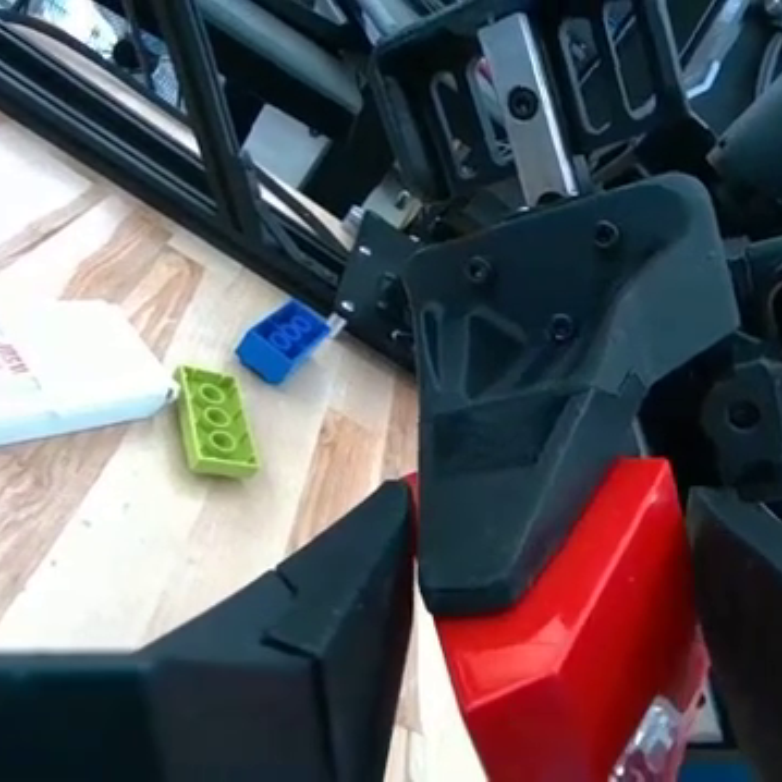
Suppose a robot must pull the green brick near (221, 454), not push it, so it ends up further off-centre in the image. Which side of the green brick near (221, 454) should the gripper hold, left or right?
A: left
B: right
A
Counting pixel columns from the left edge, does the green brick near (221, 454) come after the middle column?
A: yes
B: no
B
